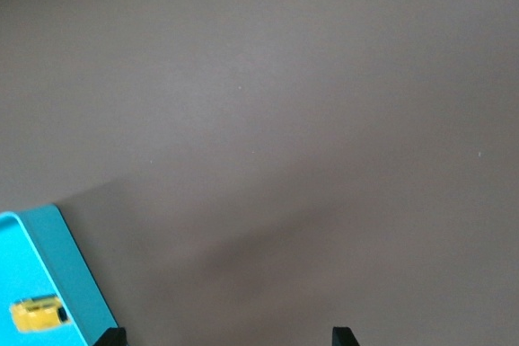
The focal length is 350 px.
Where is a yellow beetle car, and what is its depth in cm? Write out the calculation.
Location: (39, 314)
Edges: (36, 298), (43, 330)
Size in pixels = sqrt((43 - 36)^2 + (330 - 298)^2) = 33 px
Real size: about 5.1 cm
Distance = focal length * real size / size in pixels = 350 * 5.1 / 33 = 54.1 cm
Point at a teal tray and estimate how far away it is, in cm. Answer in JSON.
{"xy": [68, 252], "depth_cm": 49.8}
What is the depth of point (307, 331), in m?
0.578
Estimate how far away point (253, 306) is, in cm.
56.5
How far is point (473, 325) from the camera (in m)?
0.585
